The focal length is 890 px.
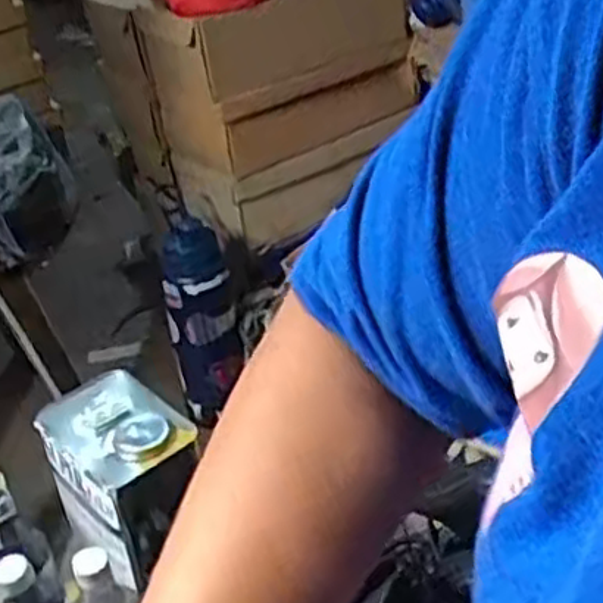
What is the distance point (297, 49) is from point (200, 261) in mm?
293

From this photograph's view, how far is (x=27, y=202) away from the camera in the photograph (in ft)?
5.593

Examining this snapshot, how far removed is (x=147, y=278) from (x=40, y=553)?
71.3 cm

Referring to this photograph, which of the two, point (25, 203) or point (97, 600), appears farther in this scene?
point (25, 203)

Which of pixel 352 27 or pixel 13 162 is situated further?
pixel 13 162

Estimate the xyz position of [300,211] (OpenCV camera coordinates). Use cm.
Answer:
(-0.1, -12.3, 119.7)

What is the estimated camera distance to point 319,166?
1.191m

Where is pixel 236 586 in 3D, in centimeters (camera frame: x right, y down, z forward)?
(-2.4, 10.2, 32.5)

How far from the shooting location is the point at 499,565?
0.708 feet

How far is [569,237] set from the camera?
0.719 feet

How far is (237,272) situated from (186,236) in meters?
0.093

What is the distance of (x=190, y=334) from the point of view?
110.9cm

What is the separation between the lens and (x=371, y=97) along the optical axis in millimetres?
1206

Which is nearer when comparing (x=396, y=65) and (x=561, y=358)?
(x=561, y=358)

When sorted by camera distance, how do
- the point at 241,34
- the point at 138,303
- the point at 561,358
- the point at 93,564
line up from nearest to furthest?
1. the point at 561,358
2. the point at 93,564
3. the point at 241,34
4. the point at 138,303

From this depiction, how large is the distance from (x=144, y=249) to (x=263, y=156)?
0.548 meters

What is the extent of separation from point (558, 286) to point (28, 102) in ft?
5.805

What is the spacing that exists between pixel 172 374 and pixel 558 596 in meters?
1.285

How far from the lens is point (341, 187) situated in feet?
4.058

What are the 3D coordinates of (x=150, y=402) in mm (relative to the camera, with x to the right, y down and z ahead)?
(-158, 105, 937)

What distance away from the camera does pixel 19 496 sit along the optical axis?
4.211 ft

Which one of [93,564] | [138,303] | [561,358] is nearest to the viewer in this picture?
[561,358]
